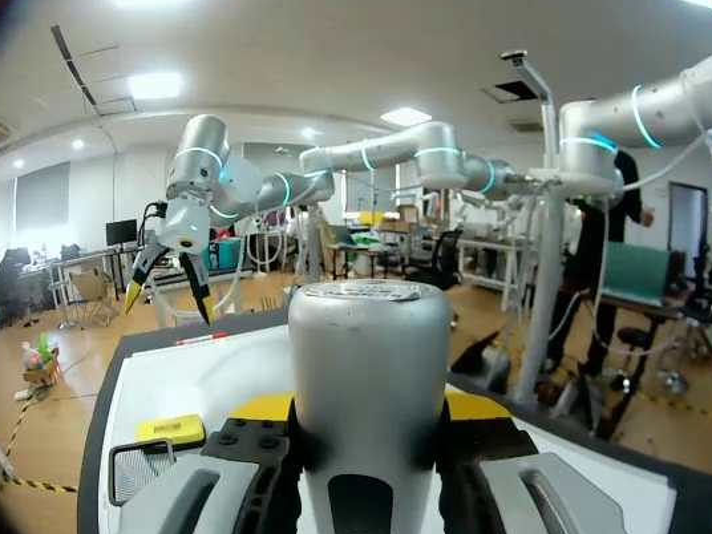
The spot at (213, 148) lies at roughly 0.436 metres from the camera.
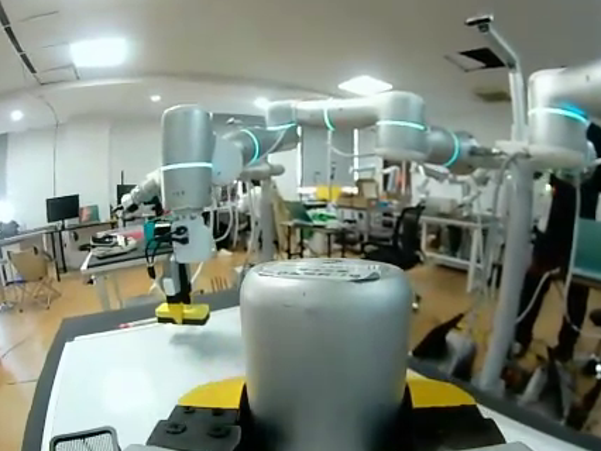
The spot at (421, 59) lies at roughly 2.941 metres from the camera.
